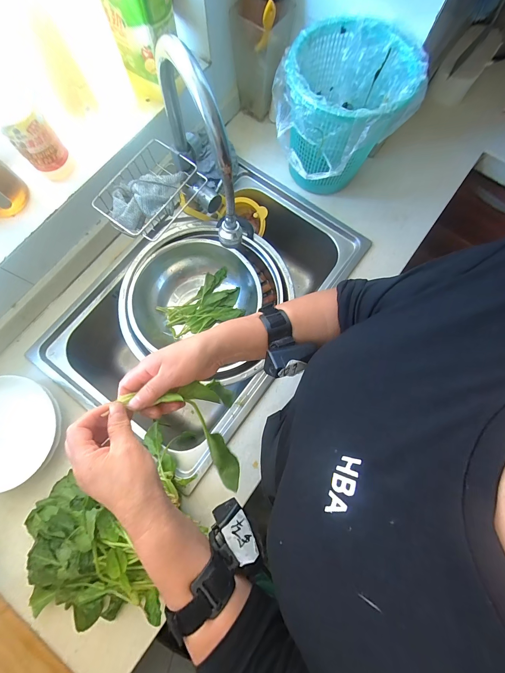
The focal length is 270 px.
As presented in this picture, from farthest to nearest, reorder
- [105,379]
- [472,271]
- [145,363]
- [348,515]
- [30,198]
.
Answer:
[105,379]
[30,198]
[145,363]
[472,271]
[348,515]

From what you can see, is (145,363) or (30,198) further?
(30,198)

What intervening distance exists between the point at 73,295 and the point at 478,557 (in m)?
0.712

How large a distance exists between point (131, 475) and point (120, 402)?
0.267 feet

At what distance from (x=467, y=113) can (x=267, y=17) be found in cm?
64.2

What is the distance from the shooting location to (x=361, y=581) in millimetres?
176

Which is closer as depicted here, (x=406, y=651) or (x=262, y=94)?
(x=406, y=651)

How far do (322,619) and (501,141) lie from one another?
1105 mm

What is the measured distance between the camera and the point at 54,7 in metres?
0.394

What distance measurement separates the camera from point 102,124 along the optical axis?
0.524m

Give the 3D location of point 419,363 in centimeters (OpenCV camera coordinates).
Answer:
(12.7, 2.0, 21.1)

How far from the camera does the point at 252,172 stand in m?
0.676

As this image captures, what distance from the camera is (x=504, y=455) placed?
0.474 feet

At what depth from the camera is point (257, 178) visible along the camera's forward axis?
0.674 m

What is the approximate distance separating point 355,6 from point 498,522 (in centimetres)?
81.1

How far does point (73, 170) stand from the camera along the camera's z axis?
0.506m

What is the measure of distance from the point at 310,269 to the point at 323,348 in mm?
522

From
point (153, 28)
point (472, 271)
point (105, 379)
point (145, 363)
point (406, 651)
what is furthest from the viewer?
point (105, 379)

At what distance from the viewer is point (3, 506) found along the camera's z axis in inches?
20.03

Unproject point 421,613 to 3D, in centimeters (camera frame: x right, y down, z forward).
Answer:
(8.9, 14.6, 14.8)

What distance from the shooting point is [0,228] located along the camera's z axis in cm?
48.0

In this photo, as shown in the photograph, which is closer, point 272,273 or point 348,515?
point 348,515

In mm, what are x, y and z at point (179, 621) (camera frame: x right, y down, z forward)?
(-63, 244, 238)
